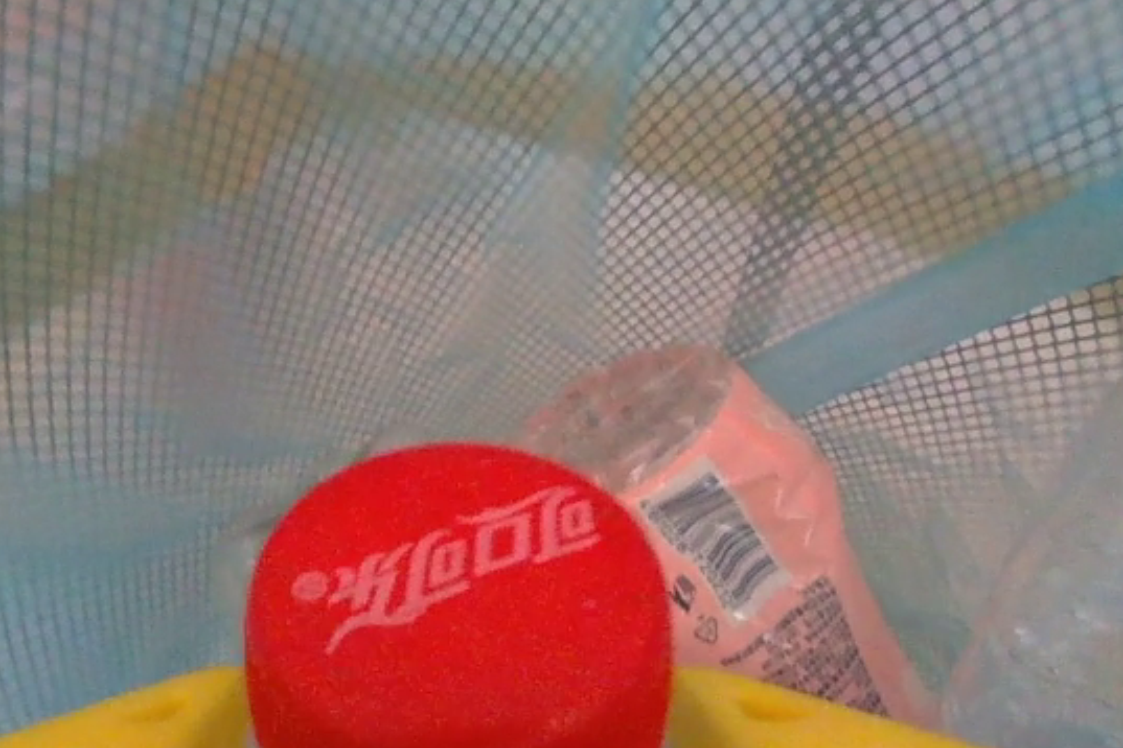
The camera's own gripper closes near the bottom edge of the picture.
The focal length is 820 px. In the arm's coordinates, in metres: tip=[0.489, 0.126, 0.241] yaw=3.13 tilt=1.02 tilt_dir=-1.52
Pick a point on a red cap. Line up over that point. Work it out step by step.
Red cap: pixel (459, 650)
Going straight down, the gripper lands at: (459, 712)
Offset right in the picture ≈ 0.002 m
Offset up in the picture ≈ 0.000 m
Picture right, in the arm's axes = (cos(yaw), sin(yaw)) = (cos(3.13), sin(3.13)) = (-1.000, 0.012)
Picture up, in the arm's axes = (-sin(yaw), cos(yaw)) = (-0.012, -1.000)
Move = offset right * picture right + offset up * picture up = 0.002 * (-1.000, 0.012) + 0.000 * (-0.012, -1.000) = (-0.002, 0.000) m
Goal = tip + move = (0.489, 0.126) + (-0.002, 0.000) = (0.487, 0.126) m
Length of the move = sqrt((-0.002)^2 + 0.000^2) = 0.002 m
Lined up before moving (within 0.02 m)? 0.002 < 0.02, so yes
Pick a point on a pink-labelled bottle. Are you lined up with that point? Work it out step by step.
Pink-labelled bottle: pixel (737, 525)
Going straight down, the gripper lands at: (459, 712)
Offset right in the picture ≈ 0.047 m
Offset up in the picture ≈ 0.042 m
Picture right, in the arm's axes = (cos(yaw), sin(yaw)) = (cos(3.13), sin(3.13)) = (-1.000, 0.012)
Picture up, in the arm's axes = (-sin(yaw), cos(yaw)) = (-0.012, -1.000)
Move = offset right * picture right + offset up * picture up = 0.047 * (-1.000, 0.012) + 0.042 * (-0.012, -1.000) = (-0.048, -0.041) m
Goal = tip + move = (0.489, 0.126) + (-0.048, -0.041) = (0.441, 0.085) m
Length of the move = sqrt((-0.048)^2 + (-0.041)^2) = 0.063 m
Lined up (within 0.02 m)? 0.063 >= 0.02, so no
